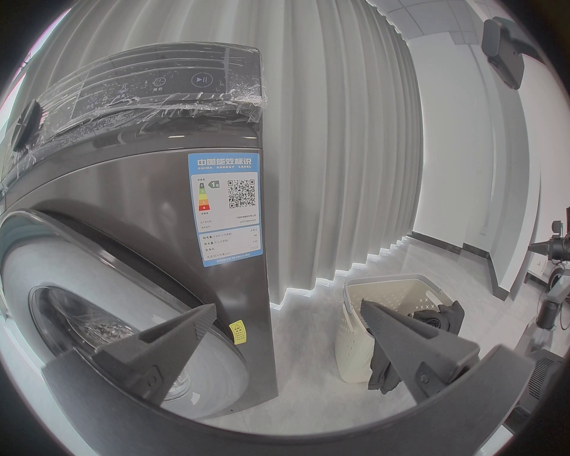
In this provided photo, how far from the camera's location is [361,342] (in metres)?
0.32

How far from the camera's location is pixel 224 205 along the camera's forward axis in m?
0.14

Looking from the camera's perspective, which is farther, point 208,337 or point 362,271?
point 362,271

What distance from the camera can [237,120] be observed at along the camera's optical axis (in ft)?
0.39

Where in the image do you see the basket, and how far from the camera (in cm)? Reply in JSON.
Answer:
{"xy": [354, 355], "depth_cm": 35.1}

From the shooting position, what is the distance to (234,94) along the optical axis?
105 millimetres

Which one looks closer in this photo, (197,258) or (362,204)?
(197,258)

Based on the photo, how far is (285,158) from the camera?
0.62m

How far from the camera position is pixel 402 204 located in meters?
1.33

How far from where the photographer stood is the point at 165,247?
12.3 centimetres

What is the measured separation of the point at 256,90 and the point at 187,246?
0.16 m

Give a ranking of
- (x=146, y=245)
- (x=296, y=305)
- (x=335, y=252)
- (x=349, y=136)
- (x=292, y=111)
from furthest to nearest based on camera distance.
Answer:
(x=335, y=252), (x=296, y=305), (x=349, y=136), (x=292, y=111), (x=146, y=245)

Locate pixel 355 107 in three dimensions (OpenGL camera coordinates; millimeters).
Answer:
(433, 732, -737)

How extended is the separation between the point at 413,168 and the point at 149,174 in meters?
2.05

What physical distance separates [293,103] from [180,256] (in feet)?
2.60

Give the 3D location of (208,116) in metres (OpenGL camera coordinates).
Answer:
(-0.065, 0.095, -0.106)

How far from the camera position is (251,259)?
17.1cm

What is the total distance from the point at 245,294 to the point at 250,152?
16.2 centimetres
